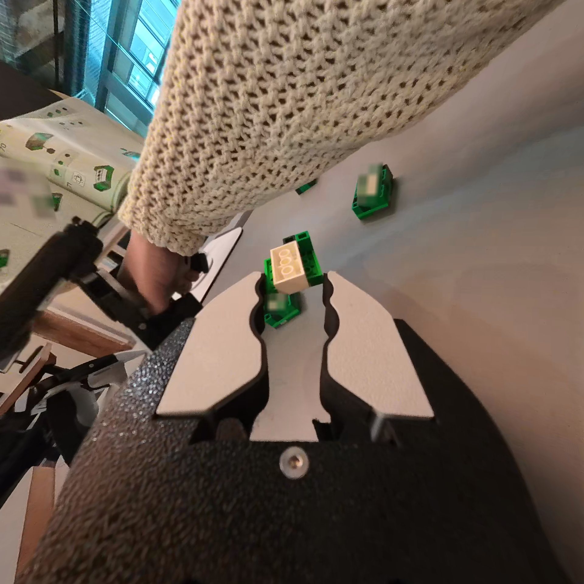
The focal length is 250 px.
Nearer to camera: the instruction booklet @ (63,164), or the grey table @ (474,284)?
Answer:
the grey table
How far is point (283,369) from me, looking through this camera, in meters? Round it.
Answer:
0.20 m
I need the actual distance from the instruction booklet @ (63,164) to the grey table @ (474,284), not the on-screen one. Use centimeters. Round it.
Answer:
50 cm
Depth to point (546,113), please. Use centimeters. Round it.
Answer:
18 cm
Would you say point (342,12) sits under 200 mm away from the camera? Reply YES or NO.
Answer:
YES
